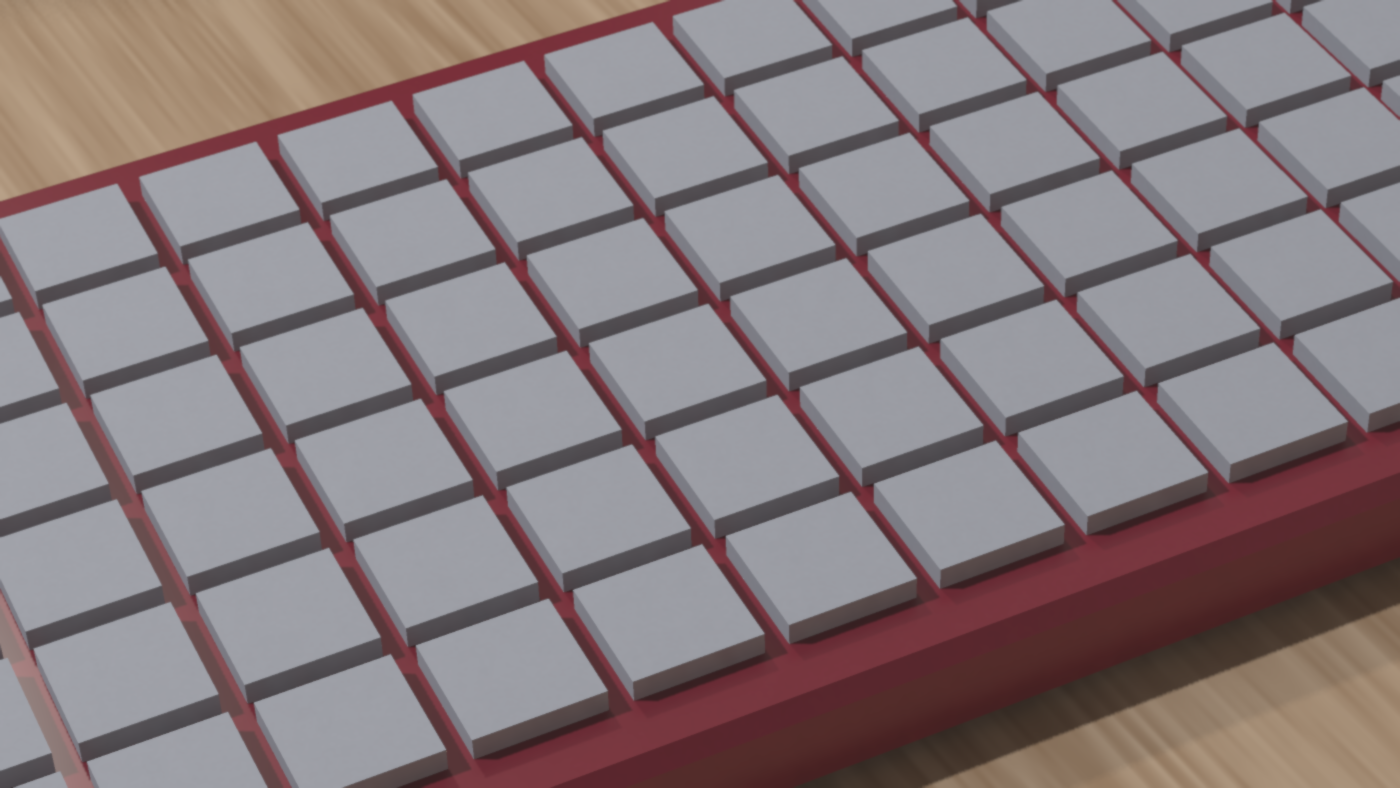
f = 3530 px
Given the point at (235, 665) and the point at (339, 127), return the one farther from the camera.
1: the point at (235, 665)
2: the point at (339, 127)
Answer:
2
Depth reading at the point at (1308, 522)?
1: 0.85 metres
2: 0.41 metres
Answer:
2
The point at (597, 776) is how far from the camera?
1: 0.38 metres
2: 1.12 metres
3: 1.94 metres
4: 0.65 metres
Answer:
1
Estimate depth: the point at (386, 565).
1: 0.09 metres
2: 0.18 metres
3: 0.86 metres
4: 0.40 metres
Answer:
4
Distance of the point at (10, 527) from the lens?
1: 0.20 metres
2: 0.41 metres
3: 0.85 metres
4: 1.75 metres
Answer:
2
